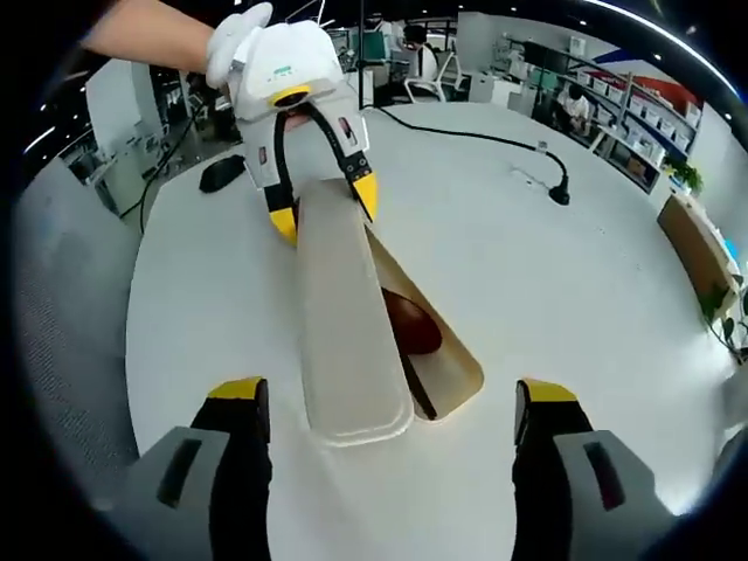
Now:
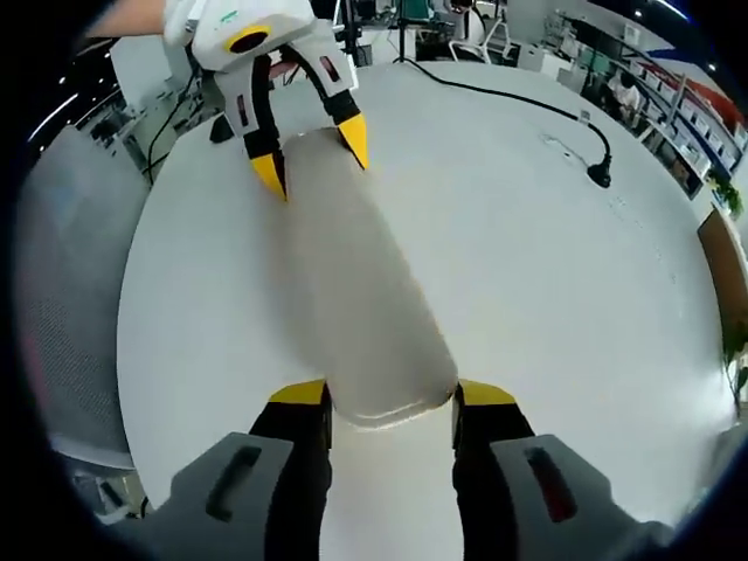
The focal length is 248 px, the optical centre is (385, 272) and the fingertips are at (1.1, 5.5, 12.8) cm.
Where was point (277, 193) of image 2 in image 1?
[293, 242]
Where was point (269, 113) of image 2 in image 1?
[285, 167]
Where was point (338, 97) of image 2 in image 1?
[353, 157]
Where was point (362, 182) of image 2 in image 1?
[371, 232]
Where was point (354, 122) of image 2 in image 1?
[367, 180]
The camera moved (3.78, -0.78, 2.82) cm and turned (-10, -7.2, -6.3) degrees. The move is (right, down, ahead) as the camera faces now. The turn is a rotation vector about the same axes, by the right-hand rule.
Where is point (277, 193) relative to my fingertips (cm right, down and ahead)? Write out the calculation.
Match in image 1: (293, 242)
Lens distortion: too large to triangulate
Depth by eye ≈ 19.0 cm
Right of the camera ≈ -9.3 cm
Down from the camera ≈ -6.8 cm
From the fingertips = (right, down, depth) − fingertips = (-9.3, -6.8, 19.0) − (1.1, 5.5, 12.8) = (-10.4, -12.3, 6.2) cm
Between the fingers? no
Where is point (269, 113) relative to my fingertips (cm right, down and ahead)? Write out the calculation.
Match in image 1: (285, 167)
Lens distortion: too large to triangulate
Depth by eye ≈ 14.9 cm
Right of the camera ≈ -9.2 cm
Down from the camera ≈ -12.5 cm
From the fingertips = (right, down, depth) − fingertips = (-9.2, -12.5, 14.9) − (1.1, 5.5, 12.8) = (-10.3, -18.0, 2.1) cm
Between the fingers? no
